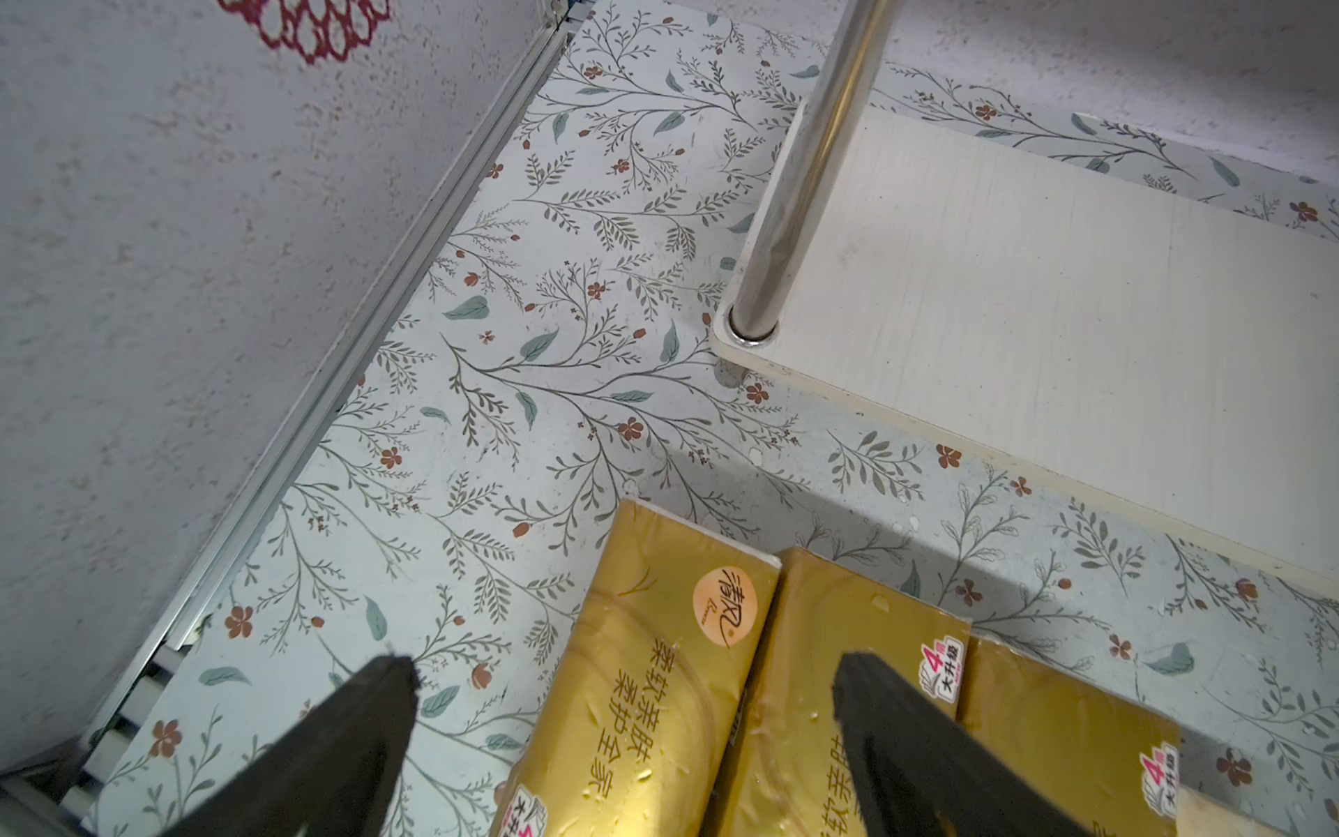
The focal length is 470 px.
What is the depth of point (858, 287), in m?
0.270
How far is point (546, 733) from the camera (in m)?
0.196
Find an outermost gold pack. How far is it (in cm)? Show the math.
Location: (616, 771)
Edges: (559, 665), (729, 735)
Size in the image = √((729 - 559)² + (735 - 665)²) = 184 px
Real size ≈ 7.7 cm
Depth = focal length · real size / size in the image = 470 · 7.7 / 184 = 19.7 cm
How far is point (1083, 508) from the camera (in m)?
0.291
